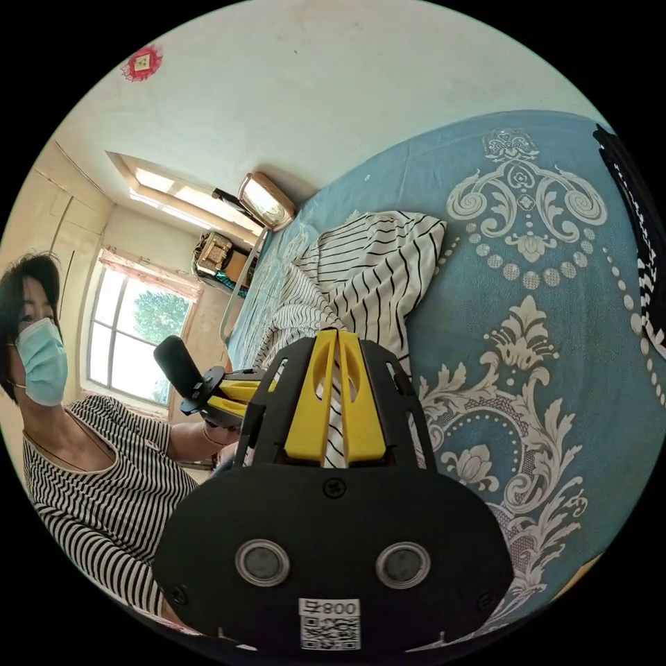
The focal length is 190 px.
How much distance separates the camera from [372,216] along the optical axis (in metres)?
0.382

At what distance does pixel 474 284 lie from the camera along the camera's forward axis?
20.2 centimetres

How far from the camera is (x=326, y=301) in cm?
44.6

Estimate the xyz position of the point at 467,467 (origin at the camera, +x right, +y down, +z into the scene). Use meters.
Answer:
(0.138, 0.136, 0.146)

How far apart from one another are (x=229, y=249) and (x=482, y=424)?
316.3cm

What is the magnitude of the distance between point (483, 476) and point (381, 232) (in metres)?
0.429

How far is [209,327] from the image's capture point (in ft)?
10.929

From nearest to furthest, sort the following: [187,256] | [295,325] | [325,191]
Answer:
[295,325]
[325,191]
[187,256]

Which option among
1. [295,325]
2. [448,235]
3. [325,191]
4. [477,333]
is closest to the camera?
[477,333]

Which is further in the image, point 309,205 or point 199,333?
point 199,333

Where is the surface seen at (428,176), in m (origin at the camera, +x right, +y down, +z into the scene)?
(0.203, -0.348, 0.305)

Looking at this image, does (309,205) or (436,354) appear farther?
(309,205)

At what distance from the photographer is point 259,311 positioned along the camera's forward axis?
960 millimetres

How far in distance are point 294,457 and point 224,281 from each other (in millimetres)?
3278

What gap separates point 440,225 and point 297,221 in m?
0.932

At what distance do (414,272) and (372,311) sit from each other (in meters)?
0.094

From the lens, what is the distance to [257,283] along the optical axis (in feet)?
4.026

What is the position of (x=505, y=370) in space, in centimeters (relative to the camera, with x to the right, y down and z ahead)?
(17.4, 3.3, 15.1)

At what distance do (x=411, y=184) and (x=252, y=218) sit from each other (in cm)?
162.1

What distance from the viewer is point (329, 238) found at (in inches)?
22.32

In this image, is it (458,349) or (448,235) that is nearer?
(458,349)

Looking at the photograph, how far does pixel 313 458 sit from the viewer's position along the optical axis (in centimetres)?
5.8

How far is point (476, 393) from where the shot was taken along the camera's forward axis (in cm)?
16.7
